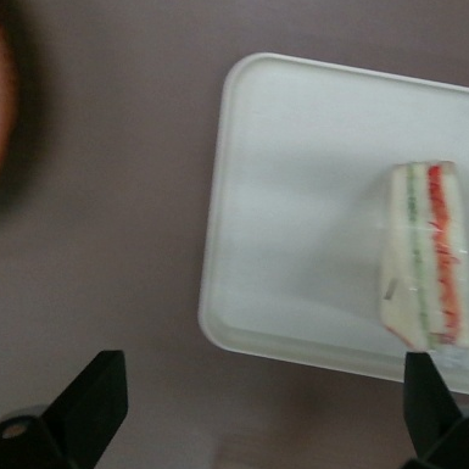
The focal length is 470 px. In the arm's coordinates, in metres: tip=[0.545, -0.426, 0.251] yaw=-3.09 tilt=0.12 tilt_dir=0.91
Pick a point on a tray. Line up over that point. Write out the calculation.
Tray: at (301, 177)
Where the gripper would land: (311, 193)
Gap right in the picture ≈ -0.008 m
Gap up in the picture ≈ 0.014 m
Picture right, in the arm's axes = (cos(yaw), sin(yaw)) = (cos(-3.09), sin(-3.09)) = (-0.999, -0.052)
Picture up, in the arm's axes = (-sin(yaw), cos(yaw)) = (0.052, -0.999)
Move = gap right * picture right + gap up * picture up = -0.008 * (-0.999, -0.052) + 0.014 * (0.052, -0.999) = (0.009, -0.014) m
New position = tip + move = (0.545, -0.426) + (0.009, -0.014) = (0.554, -0.440) m
Distance to move = sqrt(0.009^2 + (-0.014)^2) = 0.017 m
Lined up to begin with (within 0.02 m)? 0.017 < 0.02, so yes
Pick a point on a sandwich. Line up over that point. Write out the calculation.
Sandwich: at (428, 255)
Where the gripper would land: (311, 193)
Gap right in the picture ≈ 0.090 m
Gap up in the picture ≈ -0.037 m
Picture right, in the arm's axes = (cos(yaw), sin(yaw)) = (cos(-3.09), sin(-3.09)) = (-0.999, -0.052)
Picture up, in the arm's axes = (-sin(yaw), cos(yaw)) = (0.052, -0.999)
Move = gap right * picture right + gap up * picture up = 0.090 * (-0.999, -0.052) + (-0.037) * (0.052, -0.999) = (-0.092, 0.032) m
New position = tip + move = (0.545, -0.426) + (-0.092, 0.032) = (0.453, -0.394) m
Distance to move = sqrt((-0.092)^2 + 0.032^2) = 0.097 m
Lined up to begin with (within 0.02 m)? 0.097 >= 0.02, so no
